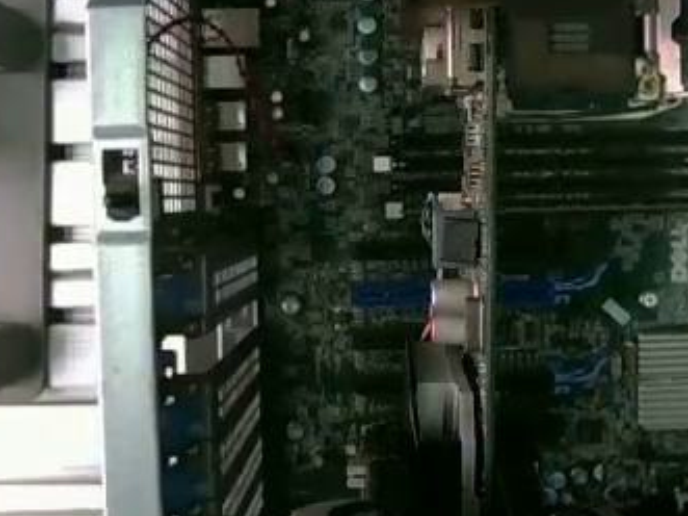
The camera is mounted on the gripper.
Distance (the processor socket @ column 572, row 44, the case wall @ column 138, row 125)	21.7 centimetres
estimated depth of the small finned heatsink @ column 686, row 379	36.8 centimetres
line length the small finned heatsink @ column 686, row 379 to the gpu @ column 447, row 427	26.6 centimetres
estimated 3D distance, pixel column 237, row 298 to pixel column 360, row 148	9.3 centimetres
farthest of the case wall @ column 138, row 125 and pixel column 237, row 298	Pixel column 237, row 298
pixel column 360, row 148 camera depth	37.7 centimetres
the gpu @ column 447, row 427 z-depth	14.4 centimetres
